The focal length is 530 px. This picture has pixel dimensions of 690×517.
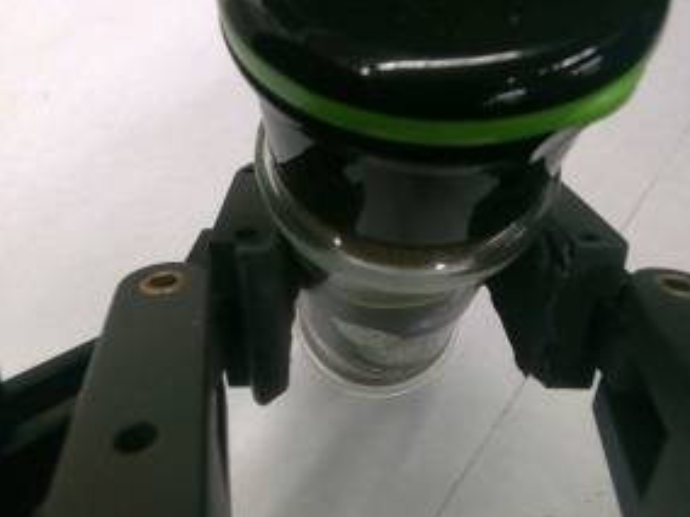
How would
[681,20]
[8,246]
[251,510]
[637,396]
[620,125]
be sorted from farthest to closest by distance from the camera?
[681,20] > [620,125] > [8,246] > [251,510] > [637,396]

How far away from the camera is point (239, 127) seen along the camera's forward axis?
19.3 cm

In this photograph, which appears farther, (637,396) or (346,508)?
(346,508)

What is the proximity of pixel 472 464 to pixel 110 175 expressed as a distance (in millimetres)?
150

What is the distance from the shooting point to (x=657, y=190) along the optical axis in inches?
7.43

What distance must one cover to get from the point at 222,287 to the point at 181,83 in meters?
0.147

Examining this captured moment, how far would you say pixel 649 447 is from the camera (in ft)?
0.199

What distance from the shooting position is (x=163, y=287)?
73mm

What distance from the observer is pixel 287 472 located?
0.146m

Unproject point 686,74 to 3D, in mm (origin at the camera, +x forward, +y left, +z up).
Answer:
(213, -142, 77)

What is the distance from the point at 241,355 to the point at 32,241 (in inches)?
4.97

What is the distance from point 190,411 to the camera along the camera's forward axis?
5.2 cm

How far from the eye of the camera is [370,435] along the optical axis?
0.151 metres

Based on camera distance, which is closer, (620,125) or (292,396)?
(292,396)

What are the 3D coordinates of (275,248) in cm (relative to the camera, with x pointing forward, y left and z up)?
(7.4, 1.0, 0.1)

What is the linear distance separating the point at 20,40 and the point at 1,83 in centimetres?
2.2

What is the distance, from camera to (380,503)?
0.473ft
